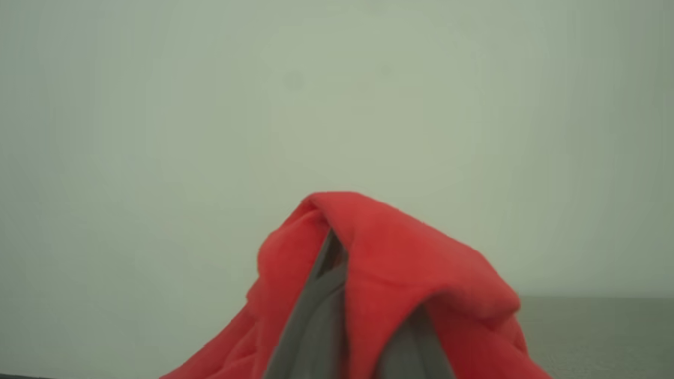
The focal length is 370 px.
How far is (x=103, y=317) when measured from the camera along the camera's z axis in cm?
70.8

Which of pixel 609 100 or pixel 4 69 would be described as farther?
pixel 4 69

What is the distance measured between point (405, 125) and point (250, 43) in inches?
9.15

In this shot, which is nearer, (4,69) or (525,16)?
(525,16)

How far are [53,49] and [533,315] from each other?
76.1 cm

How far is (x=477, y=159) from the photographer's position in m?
0.515

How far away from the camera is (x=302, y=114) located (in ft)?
1.752

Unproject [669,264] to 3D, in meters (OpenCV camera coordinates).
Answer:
(0.525, 0.118, 0.512)

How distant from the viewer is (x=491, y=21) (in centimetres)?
45.3

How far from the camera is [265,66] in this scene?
1.698 feet

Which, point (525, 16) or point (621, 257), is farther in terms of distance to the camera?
point (621, 257)

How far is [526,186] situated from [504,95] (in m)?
0.139

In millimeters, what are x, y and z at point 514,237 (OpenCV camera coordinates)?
(278, 73, 546)

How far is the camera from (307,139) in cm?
54.5

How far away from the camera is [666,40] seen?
419mm

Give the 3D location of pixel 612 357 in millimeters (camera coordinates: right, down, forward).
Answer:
(319, 195, 377)

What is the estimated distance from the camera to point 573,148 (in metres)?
0.485

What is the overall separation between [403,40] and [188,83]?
0.301 meters

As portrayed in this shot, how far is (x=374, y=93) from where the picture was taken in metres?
0.507

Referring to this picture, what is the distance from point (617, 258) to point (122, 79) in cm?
78.4

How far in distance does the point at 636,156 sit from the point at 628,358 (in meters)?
0.274
